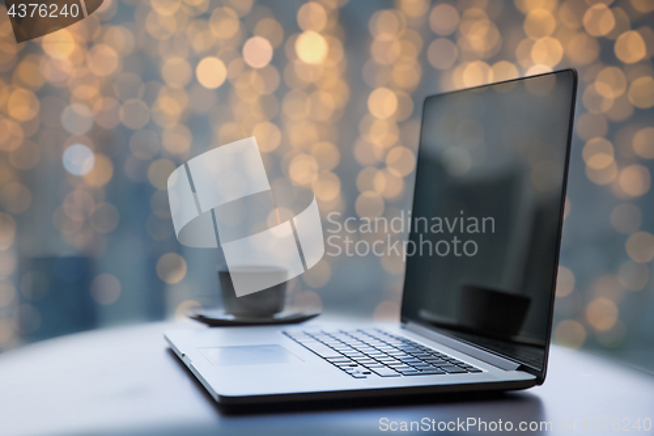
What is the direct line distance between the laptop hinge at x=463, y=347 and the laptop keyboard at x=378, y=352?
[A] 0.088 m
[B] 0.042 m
A
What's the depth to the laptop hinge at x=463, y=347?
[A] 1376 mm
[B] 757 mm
B
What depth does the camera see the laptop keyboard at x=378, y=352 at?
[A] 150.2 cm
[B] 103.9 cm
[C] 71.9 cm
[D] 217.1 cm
C
